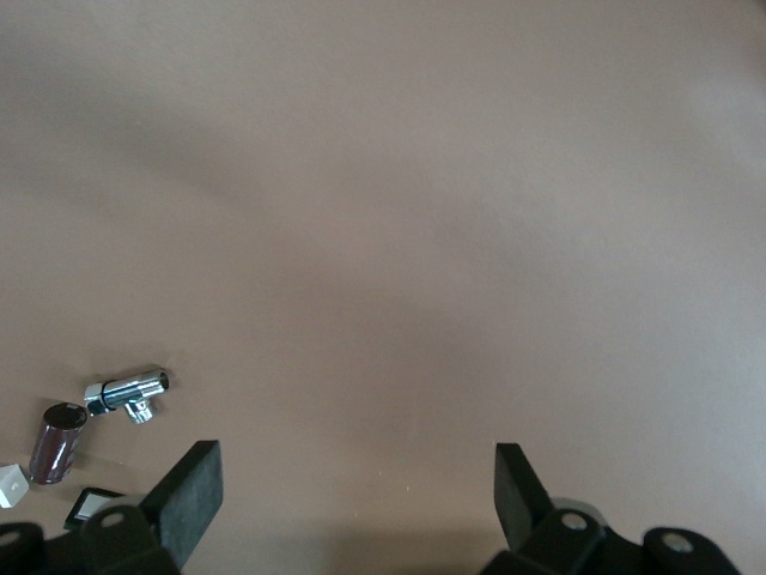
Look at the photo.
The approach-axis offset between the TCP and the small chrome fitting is 19.0 cm.
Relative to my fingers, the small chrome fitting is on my left.
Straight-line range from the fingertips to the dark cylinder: 31.9 cm.
